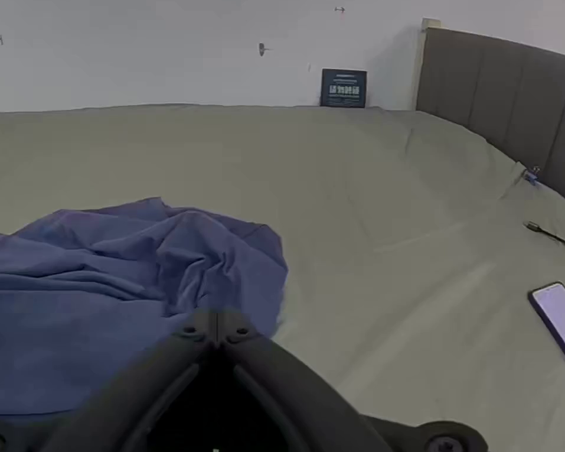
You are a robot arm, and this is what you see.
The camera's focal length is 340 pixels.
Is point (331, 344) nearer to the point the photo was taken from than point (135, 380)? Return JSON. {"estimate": false}
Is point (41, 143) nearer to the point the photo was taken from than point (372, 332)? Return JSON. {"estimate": false}
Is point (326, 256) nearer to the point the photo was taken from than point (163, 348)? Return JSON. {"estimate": false}
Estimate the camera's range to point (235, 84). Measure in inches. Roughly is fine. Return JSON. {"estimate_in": 42}
